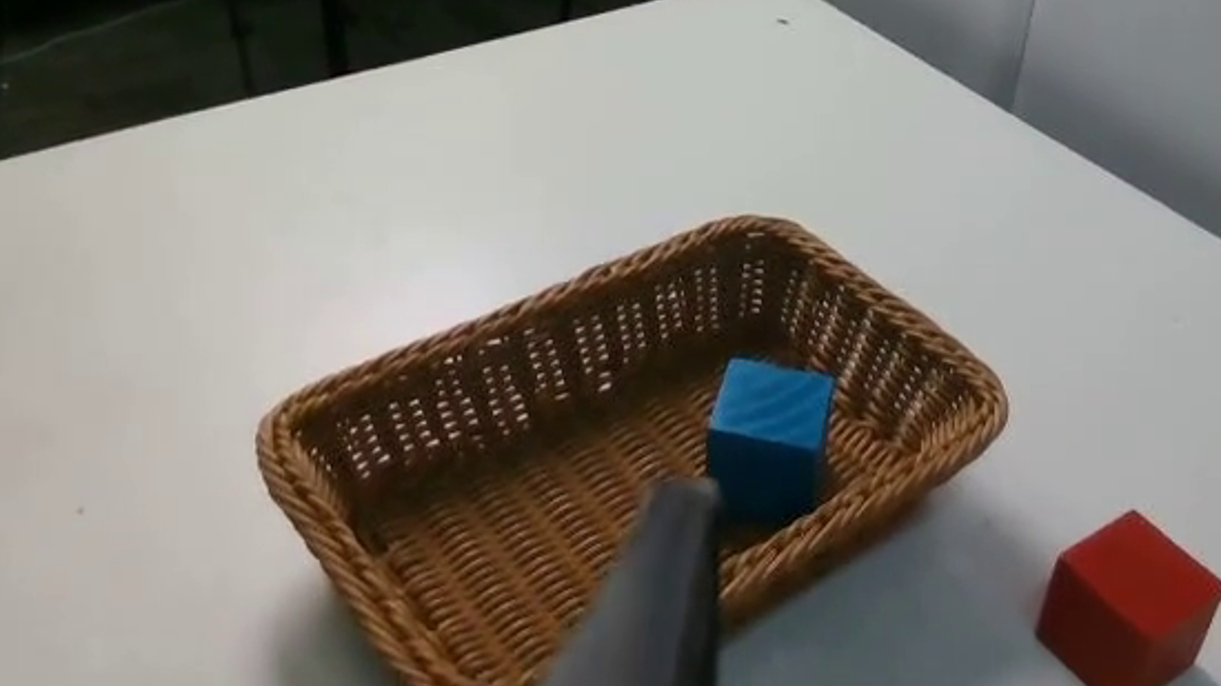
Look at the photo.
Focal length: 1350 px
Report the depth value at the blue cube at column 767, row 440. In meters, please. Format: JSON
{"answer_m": 0.581}
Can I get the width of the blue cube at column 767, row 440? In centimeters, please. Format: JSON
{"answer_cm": 5.1}
